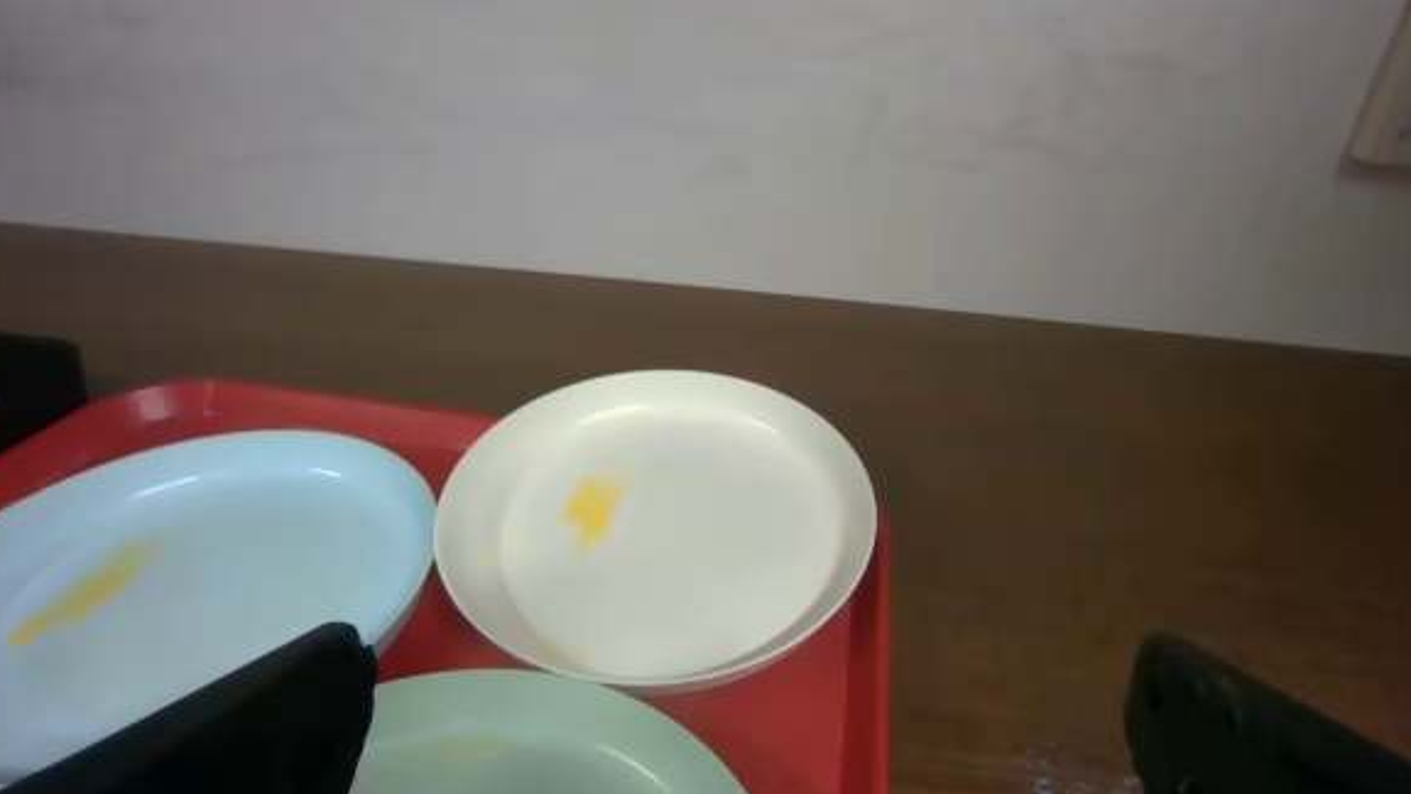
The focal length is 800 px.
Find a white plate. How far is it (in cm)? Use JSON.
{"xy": [657, 515], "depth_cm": 36.2}
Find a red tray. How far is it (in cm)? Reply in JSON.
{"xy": [792, 724], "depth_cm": 27.9}
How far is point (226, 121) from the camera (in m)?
0.614
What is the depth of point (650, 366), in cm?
51.2
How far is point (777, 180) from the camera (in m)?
0.584
